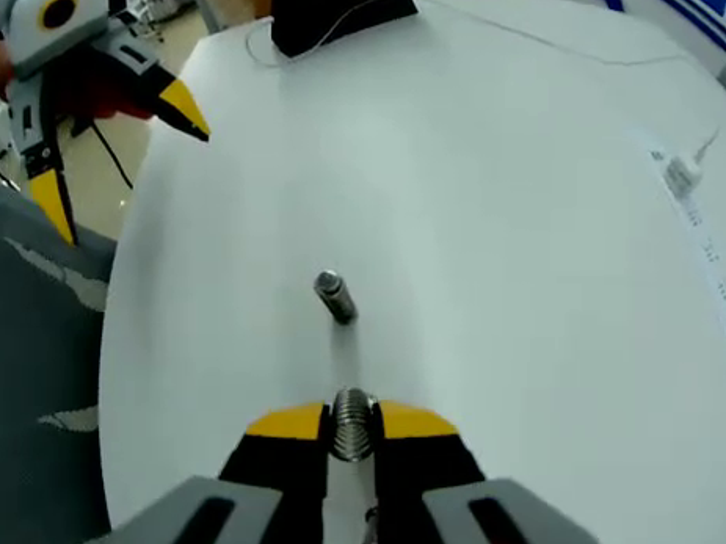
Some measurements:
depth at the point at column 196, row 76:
390 millimetres
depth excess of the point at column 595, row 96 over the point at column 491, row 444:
114 millimetres
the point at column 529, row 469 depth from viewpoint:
160 millimetres
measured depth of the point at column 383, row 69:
328 millimetres
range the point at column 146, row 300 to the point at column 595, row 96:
526 millimetres
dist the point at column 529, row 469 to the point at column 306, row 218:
240 millimetres
